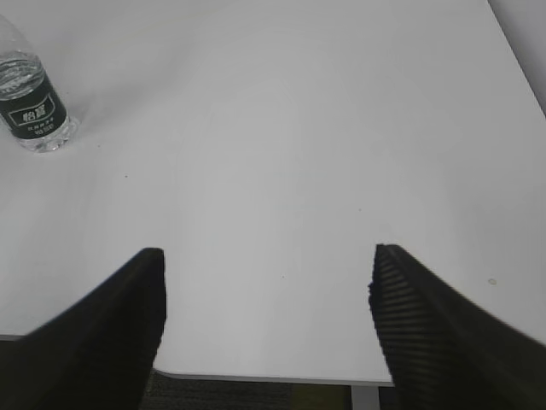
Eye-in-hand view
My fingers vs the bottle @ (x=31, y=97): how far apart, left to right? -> 0.209 m left
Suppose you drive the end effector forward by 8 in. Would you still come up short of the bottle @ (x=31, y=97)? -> Yes
